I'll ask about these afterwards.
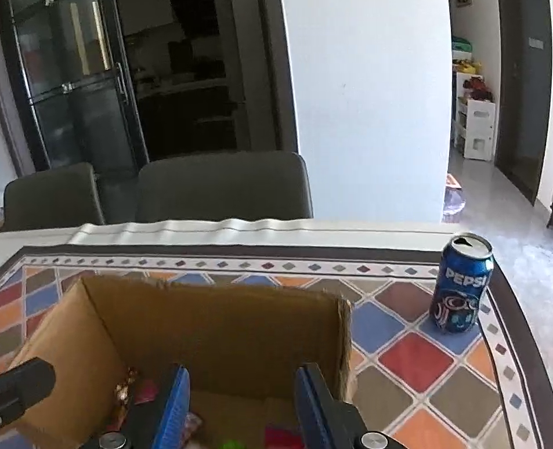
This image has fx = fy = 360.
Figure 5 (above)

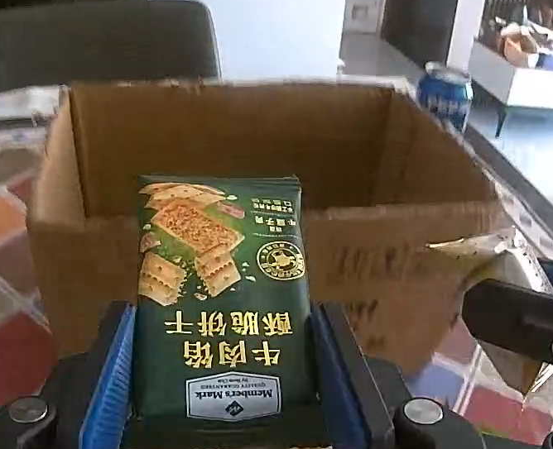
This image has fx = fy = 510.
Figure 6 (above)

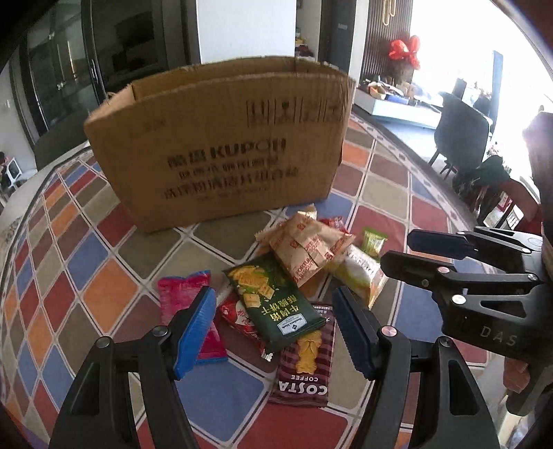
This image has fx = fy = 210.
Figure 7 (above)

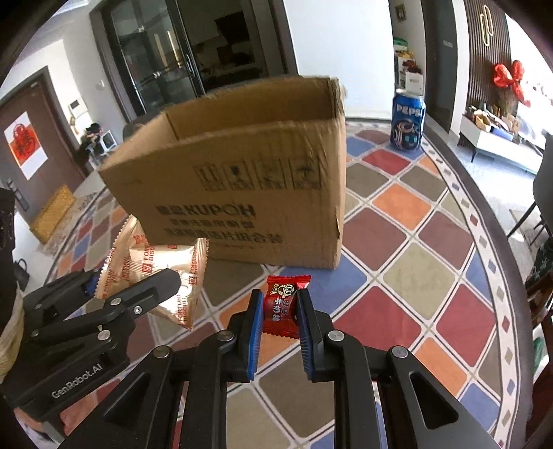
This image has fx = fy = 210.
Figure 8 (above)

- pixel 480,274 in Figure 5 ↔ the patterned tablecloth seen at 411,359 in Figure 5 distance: 12.0 centimetres
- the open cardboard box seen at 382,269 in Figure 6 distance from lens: 24.2 centimetres
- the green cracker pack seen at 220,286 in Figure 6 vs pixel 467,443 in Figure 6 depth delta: 5.3 centimetres
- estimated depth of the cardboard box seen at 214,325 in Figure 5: 27.2 centimetres
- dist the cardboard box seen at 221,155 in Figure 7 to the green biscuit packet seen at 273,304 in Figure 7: 12.5 centimetres
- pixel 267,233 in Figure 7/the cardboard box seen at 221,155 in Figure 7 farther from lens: pixel 267,233 in Figure 7
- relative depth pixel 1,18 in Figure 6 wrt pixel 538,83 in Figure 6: -152.6 centimetres
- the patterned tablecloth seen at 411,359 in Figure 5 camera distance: 35.5 centimetres
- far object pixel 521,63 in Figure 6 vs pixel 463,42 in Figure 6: pixel 463,42 in Figure 6
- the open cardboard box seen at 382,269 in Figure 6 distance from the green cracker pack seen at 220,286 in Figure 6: 13.3 centimetres
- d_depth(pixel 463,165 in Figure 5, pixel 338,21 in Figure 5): 188.4 centimetres
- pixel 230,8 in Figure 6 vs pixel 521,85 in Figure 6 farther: pixel 521,85 in Figure 6
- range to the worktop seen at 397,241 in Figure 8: 21.1 centimetres
